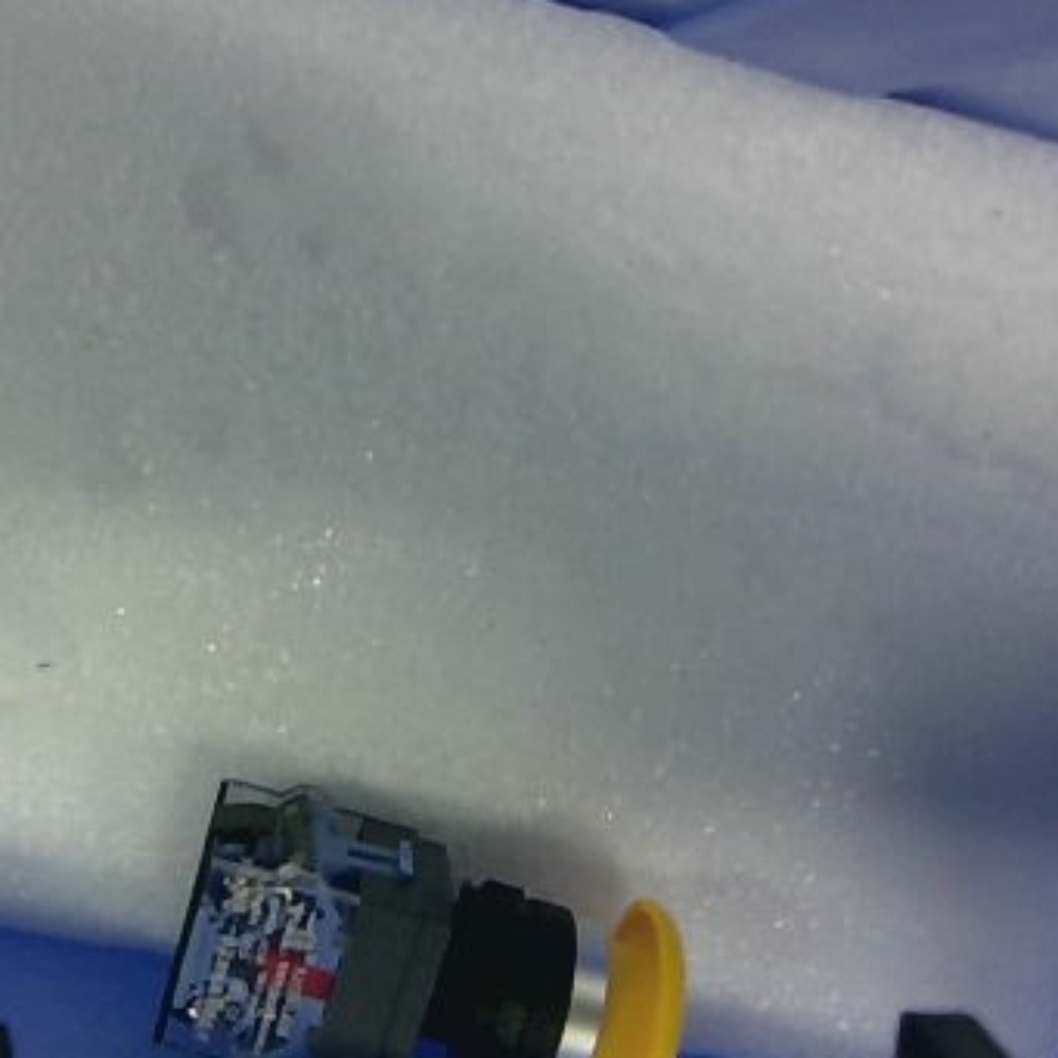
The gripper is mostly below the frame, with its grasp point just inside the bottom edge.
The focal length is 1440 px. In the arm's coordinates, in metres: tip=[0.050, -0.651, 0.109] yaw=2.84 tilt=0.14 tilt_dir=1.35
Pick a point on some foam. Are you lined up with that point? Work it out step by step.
Foam: at (417, 411)
Where the gripper would land: (398, 759)
Offset right in the image ≈ 0.002 m
Offset up in the image ≈ 0.059 m
Image right, in the arm's axes = (cos(yaw), sin(yaw)) = (cos(2.84), sin(2.84)) = (-0.955, 0.297)
Image up, in the arm's axes = (-sin(yaw), cos(yaw)) = (-0.297, -0.955)
Move = offset right · image right + offset up · image up = 0.002 · (-0.955, 0.297) + 0.059 · (-0.297, -0.955) = (-0.019, -0.056) m
Goal = tip + move = (0.050, -0.651) + (-0.019, -0.056) = (0.031, -0.707) m
Distance to move = √((-0.019)² + (-0.056)²) = 0.059 m
Lined up (within 0.02 m)? 0.059 ≥ 0.02, so no
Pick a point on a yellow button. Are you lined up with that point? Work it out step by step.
Yellow button: at (417, 969)
Where the gripper would land: (398, 759)
Offset right in the image ≈ 0.001 m
Offset up in the image ≈ -0.021 m
Image right, in the arm's axes = (cos(yaw), sin(yaw)) = (cos(2.84), sin(2.84)) = (-0.955, 0.297)
Image up, in the arm's axes = (-sin(yaw), cos(yaw)) = (-0.297, -0.955)
Move = offset right · image right + offset up · image up = 0.001 · (-0.955, 0.297) + (-0.021) · (-0.297, -0.955) = (0.005, 0.020) m
Goal = tip + move = (0.050, -0.651) + (0.005, 0.020) = (0.055, -0.631) m
Distance to move = √(0.005² + 0.020²) = 0.021 m
Lined up (within 0.02 m)? 0.021 ≥ 0.02, so no
